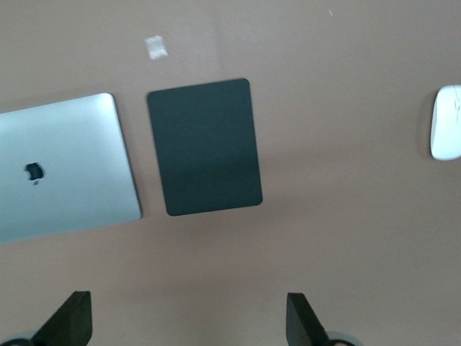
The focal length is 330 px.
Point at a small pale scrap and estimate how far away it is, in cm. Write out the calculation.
Pixel: (155, 43)
Edge pixels: (152, 37), (159, 57)
Span in the image = √((159 - 152)² + (57 - 37)²) = 21 px
Physical span ≈ 3.1 cm
Depth = focal length × physical span / span in the image = 330 × 3.1 / 21 = 48.7 cm
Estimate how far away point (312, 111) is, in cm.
52.0
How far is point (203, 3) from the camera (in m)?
0.485
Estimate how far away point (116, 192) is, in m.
0.545
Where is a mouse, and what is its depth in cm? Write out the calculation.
Pixel: (453, 115)
Edge pixels: (450, 159), (455, 85)
Span in the image = √((455 - 450)² + (159 - 85)²) = 74 px
Physical span ≈ 11.5 cm
Depth = focal length × physical span / span in the image = 330 × 11.5 / 74 = 51.3 cm
